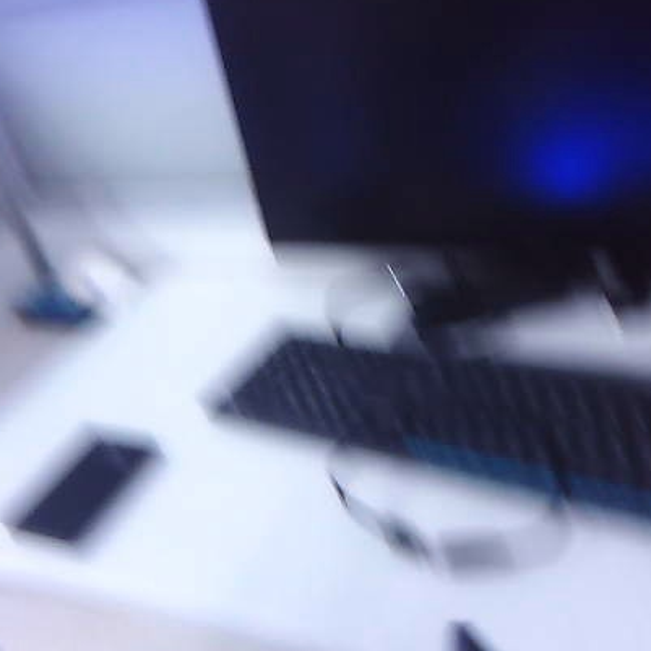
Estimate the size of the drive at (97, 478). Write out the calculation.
Real span ~ 11.0 cm
Edges: (42, 537), (132, 443)
Apparent span = sqrt((132 - 42)**2 + (537 - 443)**2) = 130 px
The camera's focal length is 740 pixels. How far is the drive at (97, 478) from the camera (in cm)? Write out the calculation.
Distance = focal length * real span / apparent span = 740 * 11.0 / 130 = 62.6 cm
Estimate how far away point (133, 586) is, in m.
0.540
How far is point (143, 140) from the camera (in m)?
0.879
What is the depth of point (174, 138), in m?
0.858
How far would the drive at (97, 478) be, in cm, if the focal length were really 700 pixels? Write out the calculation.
Distance = focal length * real span / apparent span = 700 * 11.0 / 130 = 59.2 cm
